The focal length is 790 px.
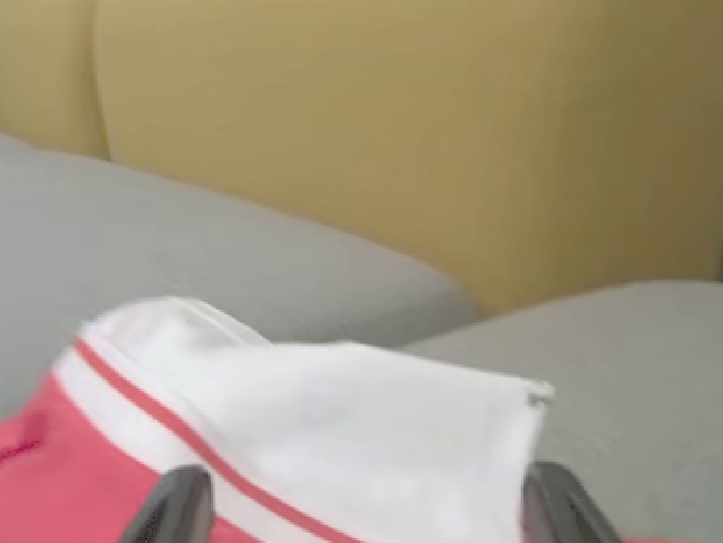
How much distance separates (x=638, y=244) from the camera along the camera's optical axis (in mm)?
796

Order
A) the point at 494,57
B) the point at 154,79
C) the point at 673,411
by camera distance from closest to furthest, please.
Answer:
the point at 673,411 → the point at 494,57 → the point at 154,79

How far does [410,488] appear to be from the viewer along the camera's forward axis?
166mm

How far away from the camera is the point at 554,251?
0.758 metres

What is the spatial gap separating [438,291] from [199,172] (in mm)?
657

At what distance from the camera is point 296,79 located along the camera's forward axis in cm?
101.2

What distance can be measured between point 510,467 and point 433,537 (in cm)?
2.5

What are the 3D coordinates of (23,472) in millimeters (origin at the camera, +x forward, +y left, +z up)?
(200, 88, -52)

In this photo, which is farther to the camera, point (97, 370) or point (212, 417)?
point (97, 370)

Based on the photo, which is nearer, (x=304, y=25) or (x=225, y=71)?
(x=304, y=25)

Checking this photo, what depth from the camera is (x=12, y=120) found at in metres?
2.015

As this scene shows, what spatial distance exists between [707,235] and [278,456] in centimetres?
79.8

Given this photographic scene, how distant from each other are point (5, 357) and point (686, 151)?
0.643 metres

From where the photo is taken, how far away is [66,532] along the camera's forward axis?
0.578ft

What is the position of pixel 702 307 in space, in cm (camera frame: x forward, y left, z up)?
(55.3, -23.8, -2.6)

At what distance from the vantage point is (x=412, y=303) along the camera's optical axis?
705 mm

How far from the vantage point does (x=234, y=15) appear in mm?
1108

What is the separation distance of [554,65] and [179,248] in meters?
0.368

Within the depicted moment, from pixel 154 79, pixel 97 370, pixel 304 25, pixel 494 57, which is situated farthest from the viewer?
pixel 154 79

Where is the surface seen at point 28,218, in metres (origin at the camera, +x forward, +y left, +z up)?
(0.882, 0.361, 0.055)

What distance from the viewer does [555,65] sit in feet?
2.357

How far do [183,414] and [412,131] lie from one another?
2.305ft
